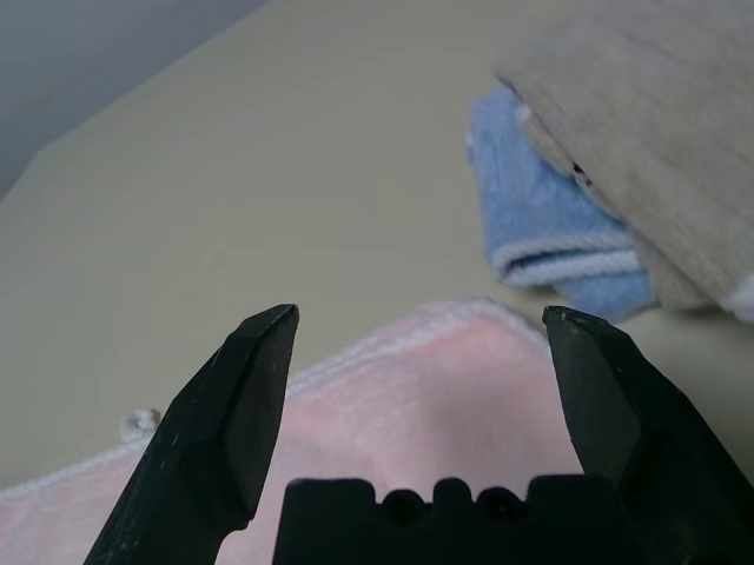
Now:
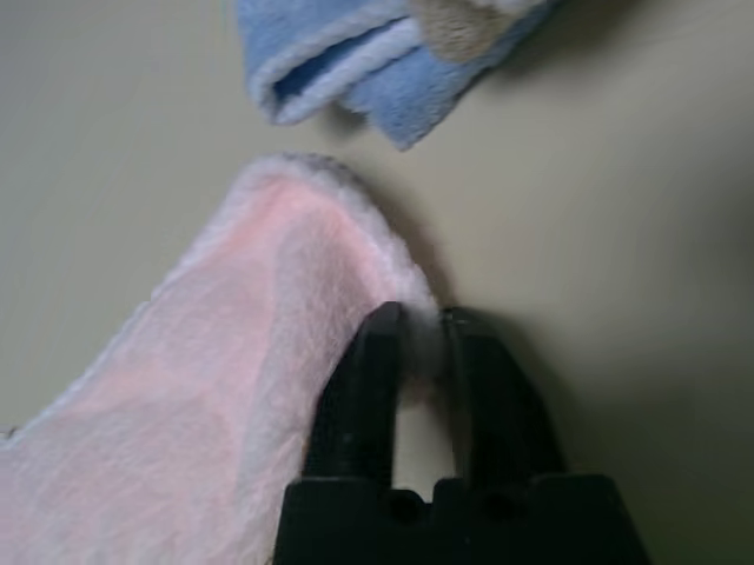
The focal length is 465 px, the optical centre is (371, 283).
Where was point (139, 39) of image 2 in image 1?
[344, 133]
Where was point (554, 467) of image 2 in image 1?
on the gripper
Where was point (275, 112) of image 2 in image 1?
[503, 276]
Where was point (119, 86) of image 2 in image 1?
[318, 164]
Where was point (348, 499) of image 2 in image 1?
on the gripper
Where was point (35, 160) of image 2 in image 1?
[219, 191]
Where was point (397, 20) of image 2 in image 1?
[618, 250]
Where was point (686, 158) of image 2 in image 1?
out of view
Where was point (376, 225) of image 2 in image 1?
hidden
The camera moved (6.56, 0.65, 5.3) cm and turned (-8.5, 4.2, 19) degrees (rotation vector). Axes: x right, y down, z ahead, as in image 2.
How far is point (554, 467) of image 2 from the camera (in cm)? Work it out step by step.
Match in image 1: it moves with the camera, so can't triangulate
Depth by eye ~ 7.5 cm
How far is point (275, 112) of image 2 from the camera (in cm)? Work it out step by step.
Match in image 1: (503, 276)
Lens distortion: small
Corrected for the turn = (503, 276) rotated by (8.5, -4.2, -19) degrees = (449, 171)
Parallax in x = 449 - 275 = 174 px
Pixels from centre = 449 - 371 = 78 px
Depth = (focal length * move right - pixels from centre * move ahead) / parallax = (465 * 6.56 - 78 * 5.3) / 174 = (3050.4 - 413.4) / 174 = 2637 / 174 = 15.2 cm
